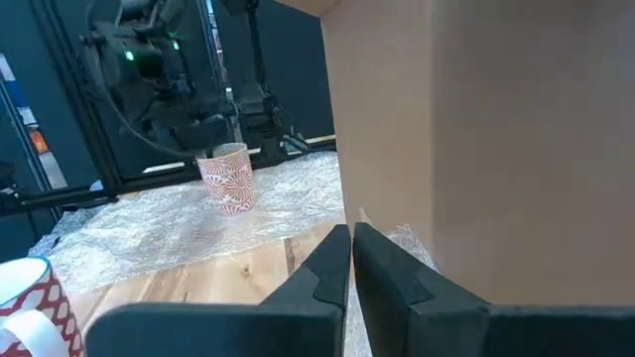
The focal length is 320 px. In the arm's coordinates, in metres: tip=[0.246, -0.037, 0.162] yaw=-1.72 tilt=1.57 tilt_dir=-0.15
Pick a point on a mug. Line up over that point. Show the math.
Mug: at (225, 170)
Where the gripper would land: below the image
Offset right in the image: about -0.173 m
Offset up in the image: about 0.383 m
Image right, in the arm's axes = (cos(yaw), sin(yaw)) = (cos(-1.72), sin(-1.72)) = (-0.149, -0.989)
Image up, in the arm's axes = (-sin(yaw), cos(yaw)) = (0.989, -0.149)
Move = offset right * image right + offset up * image up = -0.173 * (-0.149, -0.989) + 0.383 * (0.989, -0.149) = (0.405, 0.114) m
New position = tip + move = (0.246, -0.037) + (0.405, 0.114) = (0.651, 0.077) m
Distance to move = sqrt(0.405^2 + 0.114^2) = 0.421 m
Lined up already (within 0.02 m)? 0.421 >= 0.02, so no
